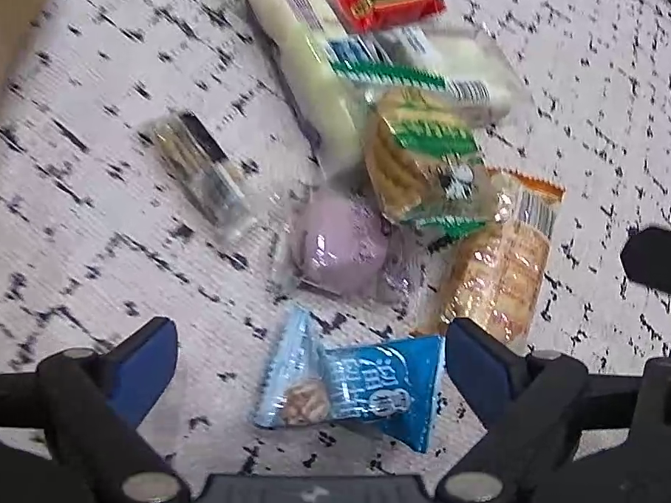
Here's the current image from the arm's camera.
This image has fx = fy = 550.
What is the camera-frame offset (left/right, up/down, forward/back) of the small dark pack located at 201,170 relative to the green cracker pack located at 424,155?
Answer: left: 8.5 cm / down: 0.5 cm / forward: 0.3 cm
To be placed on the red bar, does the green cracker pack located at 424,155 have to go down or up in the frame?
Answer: up
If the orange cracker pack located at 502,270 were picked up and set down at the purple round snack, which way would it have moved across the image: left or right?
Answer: left
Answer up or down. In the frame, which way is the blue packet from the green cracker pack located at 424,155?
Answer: down
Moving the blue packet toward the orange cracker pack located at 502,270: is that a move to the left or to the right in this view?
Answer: right
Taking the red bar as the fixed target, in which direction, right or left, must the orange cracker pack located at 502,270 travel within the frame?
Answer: left
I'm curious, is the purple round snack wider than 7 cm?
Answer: no
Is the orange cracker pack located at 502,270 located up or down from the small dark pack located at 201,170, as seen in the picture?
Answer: down
